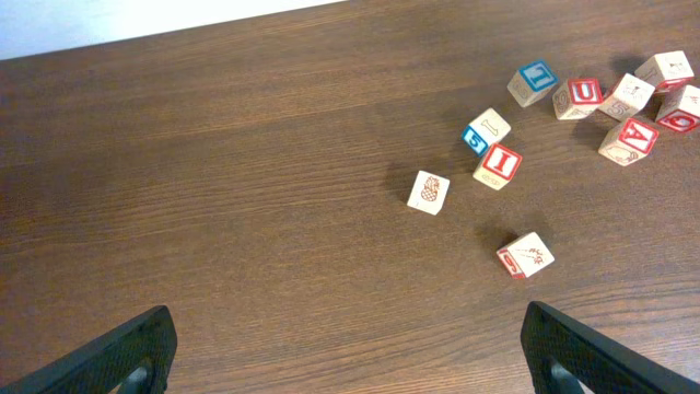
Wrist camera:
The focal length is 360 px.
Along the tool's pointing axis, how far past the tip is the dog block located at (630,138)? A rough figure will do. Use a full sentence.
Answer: The along-axis distance from the fingertips to the dog block located at (630,138) works out to 26 centimetres.
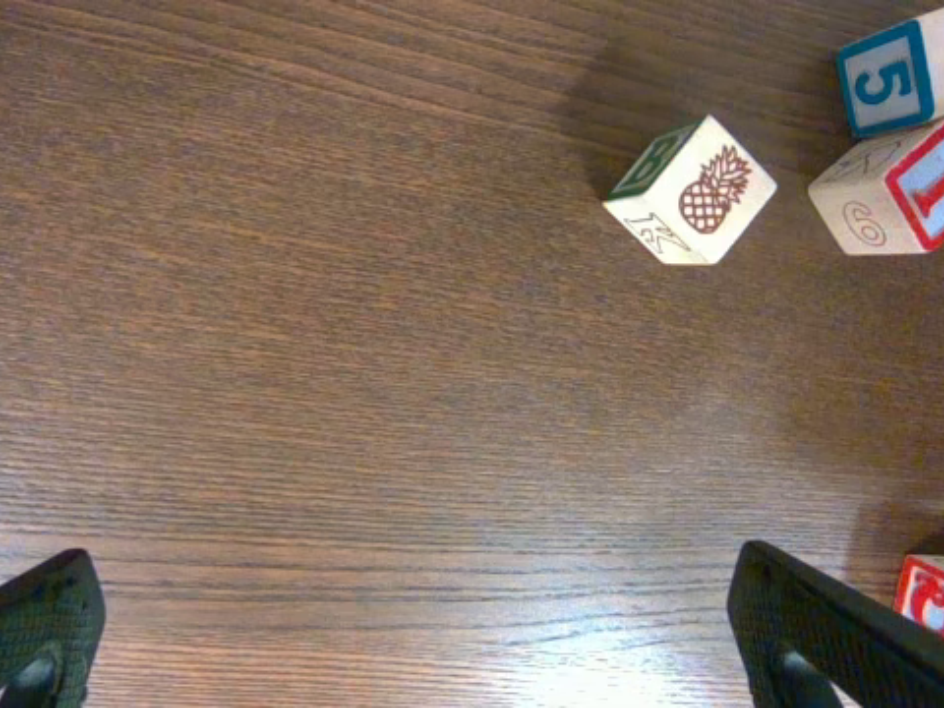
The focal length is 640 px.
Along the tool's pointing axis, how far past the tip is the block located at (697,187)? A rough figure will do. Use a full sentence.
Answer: The along-axis distance from the fingertips to the block located at (697,187) works out to 11 centimetres.
